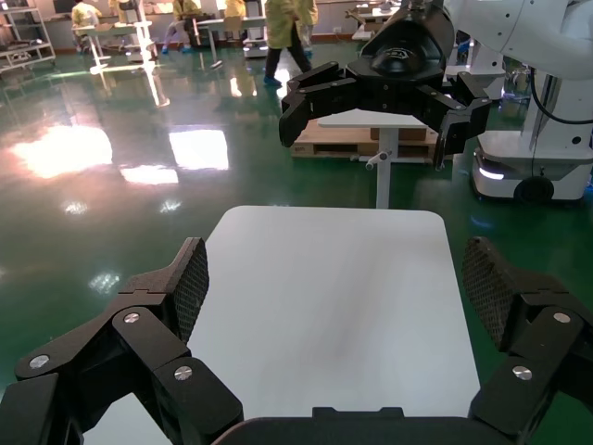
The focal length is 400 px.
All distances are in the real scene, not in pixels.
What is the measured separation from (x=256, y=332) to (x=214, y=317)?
0.085 m

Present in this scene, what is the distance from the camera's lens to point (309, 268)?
857mm

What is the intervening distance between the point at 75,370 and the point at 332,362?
1.978 feet

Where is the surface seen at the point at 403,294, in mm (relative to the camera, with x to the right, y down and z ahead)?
(212, 142, 792)

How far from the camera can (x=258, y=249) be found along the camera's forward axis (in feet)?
2.967

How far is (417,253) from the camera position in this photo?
90.5 cm

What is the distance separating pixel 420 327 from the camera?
0.720m

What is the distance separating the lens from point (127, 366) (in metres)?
0.103

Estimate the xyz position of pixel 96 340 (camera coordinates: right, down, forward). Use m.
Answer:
(-0.051, 0.030, 0.102)

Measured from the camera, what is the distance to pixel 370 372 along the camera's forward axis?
2.094 ft

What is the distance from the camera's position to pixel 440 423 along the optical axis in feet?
0.235

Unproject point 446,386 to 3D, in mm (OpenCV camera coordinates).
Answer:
(231, 252, 611)

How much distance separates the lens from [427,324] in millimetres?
726

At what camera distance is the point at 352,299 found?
777mm

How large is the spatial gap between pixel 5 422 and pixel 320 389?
587 mm

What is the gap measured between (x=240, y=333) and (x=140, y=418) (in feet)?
0.662

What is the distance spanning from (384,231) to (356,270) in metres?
0.175

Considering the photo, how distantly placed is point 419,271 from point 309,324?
0.284 metres
